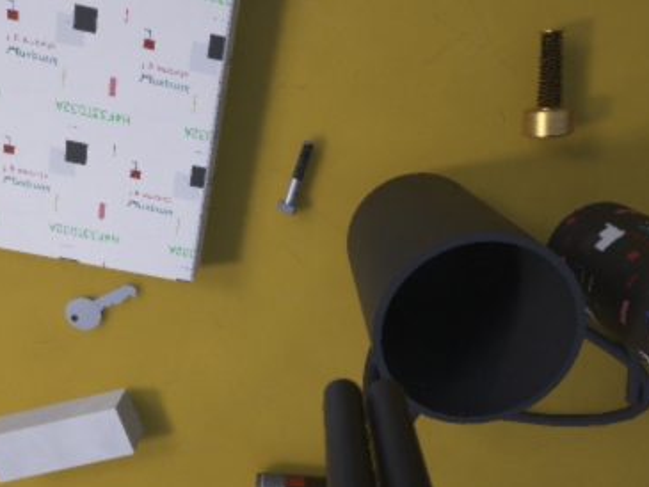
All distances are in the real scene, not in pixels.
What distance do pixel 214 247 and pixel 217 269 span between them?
0.01 m

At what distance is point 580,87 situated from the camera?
0.868 ft

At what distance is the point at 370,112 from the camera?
263 millimetres

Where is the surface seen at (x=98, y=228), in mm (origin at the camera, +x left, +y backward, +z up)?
(108, -252, 7)

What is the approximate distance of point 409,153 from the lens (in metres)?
0.27

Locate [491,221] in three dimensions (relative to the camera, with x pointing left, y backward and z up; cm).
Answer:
(-5.7, -18.9, 0.7)

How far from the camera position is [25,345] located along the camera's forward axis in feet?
0.96

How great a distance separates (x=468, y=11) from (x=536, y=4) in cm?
3.1

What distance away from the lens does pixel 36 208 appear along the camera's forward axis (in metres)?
0.25

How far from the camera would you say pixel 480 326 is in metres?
0.25

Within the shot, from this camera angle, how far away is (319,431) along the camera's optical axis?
1.045 feet

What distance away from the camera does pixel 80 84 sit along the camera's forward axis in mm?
232

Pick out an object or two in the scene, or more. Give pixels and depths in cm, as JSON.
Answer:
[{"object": "mug", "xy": [459, 303], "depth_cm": 27.6}, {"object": "book", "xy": [34, 31], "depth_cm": 22.4}, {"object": "key", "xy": [95, 306], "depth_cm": 28.4}, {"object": "bolt", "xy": [296, 180], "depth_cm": 26.4}]
